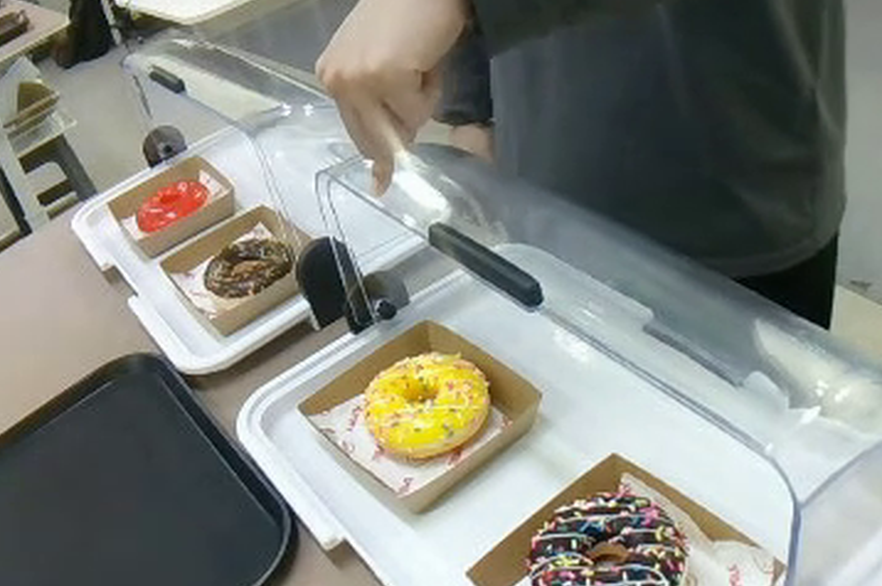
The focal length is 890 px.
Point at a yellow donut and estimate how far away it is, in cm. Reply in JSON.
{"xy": [424, 405], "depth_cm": 62.1}
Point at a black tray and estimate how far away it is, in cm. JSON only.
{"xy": [107, 533], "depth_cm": 63.5}
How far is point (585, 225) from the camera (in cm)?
51.6
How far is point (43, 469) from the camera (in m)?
0.701
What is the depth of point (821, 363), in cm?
40.7
